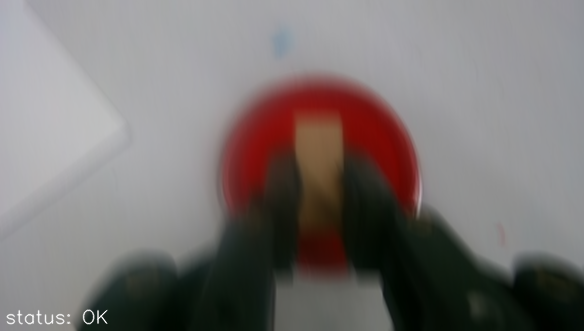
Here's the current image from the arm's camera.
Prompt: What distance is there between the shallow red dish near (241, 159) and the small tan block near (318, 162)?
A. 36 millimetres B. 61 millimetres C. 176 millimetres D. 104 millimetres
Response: A. 36 millimetres

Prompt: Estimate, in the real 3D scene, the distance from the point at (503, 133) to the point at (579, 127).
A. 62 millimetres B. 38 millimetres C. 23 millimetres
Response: B. 38 millimetres

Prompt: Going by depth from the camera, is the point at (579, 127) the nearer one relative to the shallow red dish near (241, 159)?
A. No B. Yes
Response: A. No

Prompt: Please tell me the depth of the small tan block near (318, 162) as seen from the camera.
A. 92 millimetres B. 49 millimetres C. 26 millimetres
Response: A. 92 millimetres

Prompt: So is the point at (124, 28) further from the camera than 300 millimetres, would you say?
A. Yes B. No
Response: B. No

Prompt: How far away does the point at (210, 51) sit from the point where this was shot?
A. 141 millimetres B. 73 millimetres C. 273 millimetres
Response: A. 141 millimetres

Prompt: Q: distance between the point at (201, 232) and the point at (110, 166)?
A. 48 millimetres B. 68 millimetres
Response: A. 48 millimetres

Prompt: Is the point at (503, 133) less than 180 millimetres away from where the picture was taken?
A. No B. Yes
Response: B. Yes

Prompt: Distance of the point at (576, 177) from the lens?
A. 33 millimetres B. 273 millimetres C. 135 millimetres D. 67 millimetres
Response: C. 135 millimetres

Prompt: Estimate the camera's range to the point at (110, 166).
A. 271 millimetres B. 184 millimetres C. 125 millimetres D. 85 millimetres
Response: C. 125 millimetres

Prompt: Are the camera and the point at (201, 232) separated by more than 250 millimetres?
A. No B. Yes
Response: A. No

